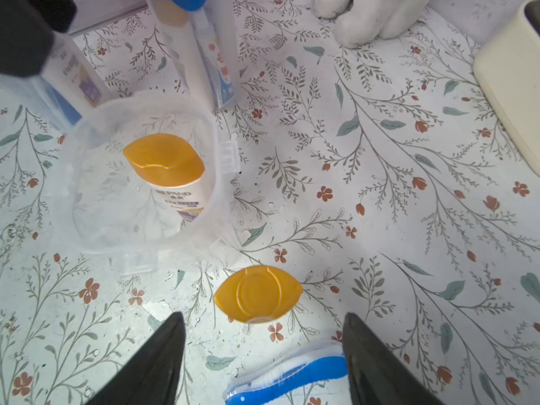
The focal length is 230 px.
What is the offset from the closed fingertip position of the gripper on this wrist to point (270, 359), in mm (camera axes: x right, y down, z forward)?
(3, 77, 101)

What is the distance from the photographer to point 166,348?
7.9 cm

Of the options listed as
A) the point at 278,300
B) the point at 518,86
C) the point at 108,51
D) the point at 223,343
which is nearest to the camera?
the point at 278,300

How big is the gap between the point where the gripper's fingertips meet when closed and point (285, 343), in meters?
0.125

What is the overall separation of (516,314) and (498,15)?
0.380 meters

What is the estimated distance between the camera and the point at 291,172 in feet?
0.850

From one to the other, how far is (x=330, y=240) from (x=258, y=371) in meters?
0.128

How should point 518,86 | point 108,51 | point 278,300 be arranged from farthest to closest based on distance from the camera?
point 108,51, point 518,86, point 278,300

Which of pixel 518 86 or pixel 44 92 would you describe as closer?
pixel 44 92

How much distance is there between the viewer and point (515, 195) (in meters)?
0.252

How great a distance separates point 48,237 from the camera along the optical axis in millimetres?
229

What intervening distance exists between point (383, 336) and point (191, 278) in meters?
0.181

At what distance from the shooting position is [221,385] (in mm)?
190

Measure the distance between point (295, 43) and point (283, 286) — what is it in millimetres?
343

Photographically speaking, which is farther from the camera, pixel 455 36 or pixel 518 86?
pixel 455 36

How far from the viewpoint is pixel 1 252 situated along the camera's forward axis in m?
0.223

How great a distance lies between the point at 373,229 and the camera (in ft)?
0.779

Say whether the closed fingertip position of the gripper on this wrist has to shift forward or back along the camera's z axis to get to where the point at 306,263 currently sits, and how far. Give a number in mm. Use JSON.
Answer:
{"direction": "forward", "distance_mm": 129}

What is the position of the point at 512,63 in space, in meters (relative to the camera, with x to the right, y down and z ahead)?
(0.271, -0.145, 0.257)

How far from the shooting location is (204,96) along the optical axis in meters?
0.258

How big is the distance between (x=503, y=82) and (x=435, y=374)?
0.306 meters

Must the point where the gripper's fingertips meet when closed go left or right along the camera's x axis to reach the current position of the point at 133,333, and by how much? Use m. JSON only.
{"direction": "left", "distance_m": 0.120}

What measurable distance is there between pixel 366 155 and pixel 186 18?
0.220m

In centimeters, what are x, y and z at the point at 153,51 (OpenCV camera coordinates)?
(-17.2, -20.7, 32.3)

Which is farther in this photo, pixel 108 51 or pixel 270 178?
pixel 108 51

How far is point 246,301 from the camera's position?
102mm

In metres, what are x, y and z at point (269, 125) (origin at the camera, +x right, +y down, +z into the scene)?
(-0.001, -0.090, 0.281)
